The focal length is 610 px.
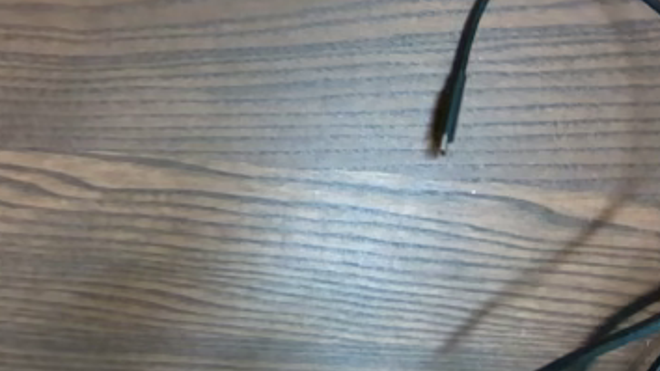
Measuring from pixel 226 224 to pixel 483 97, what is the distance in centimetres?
12.4

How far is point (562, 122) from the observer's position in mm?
276

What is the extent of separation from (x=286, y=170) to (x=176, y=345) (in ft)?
0.281

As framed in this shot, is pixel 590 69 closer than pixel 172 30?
No

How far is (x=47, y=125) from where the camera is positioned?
0.244m

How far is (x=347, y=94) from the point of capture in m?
0.264

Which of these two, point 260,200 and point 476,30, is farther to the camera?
point 476,30

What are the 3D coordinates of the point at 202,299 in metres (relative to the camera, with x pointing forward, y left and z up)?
(0.244, 0.053, -0.047)

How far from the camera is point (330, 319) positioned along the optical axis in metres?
0.251

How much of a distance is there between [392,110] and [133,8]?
0.116 m

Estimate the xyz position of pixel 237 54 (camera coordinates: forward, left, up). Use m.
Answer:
(0.259, 0.039, 0.054)

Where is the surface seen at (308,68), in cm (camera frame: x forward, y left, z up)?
(26.2, 1.0, 4.9)

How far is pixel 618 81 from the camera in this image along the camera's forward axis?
0.282m

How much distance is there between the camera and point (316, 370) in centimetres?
24.7

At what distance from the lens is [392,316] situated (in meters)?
0.255

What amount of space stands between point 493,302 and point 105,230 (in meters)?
0.166

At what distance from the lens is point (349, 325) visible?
252 millimetres

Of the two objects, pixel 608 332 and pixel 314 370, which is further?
pixel 608 332

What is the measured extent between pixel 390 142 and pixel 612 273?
4.52 inches

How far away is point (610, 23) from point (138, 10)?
0.680ft

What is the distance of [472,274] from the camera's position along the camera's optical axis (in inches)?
10.31
